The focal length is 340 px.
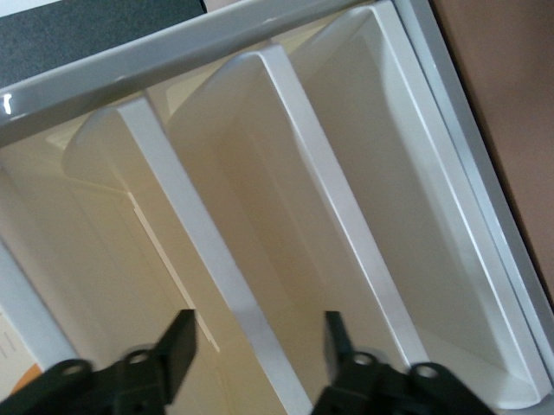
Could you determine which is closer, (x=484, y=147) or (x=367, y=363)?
(x=367, y=363)

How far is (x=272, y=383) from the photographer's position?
0.15 metres

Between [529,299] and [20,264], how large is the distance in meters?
0.25

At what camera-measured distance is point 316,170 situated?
0.16 m

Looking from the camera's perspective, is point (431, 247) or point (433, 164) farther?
point (431, 247)

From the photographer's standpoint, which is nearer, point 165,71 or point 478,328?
point 165,71

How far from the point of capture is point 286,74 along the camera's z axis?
157 millimetres

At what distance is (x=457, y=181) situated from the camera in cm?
18.5

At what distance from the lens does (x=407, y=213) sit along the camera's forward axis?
0.780 feet

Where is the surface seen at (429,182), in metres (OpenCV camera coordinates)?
(0.091, -0.017, 0.203)

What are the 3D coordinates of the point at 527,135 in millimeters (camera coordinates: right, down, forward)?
(120, -37, 161)

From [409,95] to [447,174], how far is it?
0.158 ft

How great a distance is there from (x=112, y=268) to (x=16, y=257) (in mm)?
86

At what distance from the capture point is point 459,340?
10.21 inches

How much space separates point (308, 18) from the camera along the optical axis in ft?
0.53

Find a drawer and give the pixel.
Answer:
(286, 233)

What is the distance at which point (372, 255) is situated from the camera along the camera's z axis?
171mm

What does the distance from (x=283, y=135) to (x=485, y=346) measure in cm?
20.0
